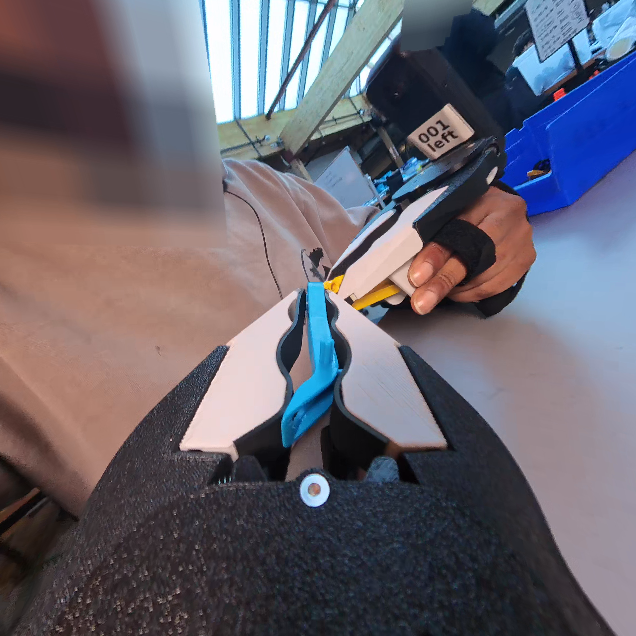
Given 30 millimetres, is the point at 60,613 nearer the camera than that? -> No.
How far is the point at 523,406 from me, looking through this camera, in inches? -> 6.3 inches.
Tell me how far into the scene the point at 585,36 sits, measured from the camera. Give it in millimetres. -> 1745 millimetres.
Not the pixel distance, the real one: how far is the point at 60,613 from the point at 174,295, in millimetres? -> 222 millimetres.
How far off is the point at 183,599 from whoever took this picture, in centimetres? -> 3.9 centimetres.
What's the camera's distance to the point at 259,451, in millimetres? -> 67 millimetres.
